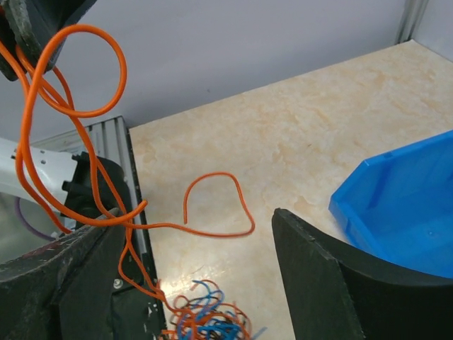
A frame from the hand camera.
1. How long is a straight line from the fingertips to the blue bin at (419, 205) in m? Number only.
0.43
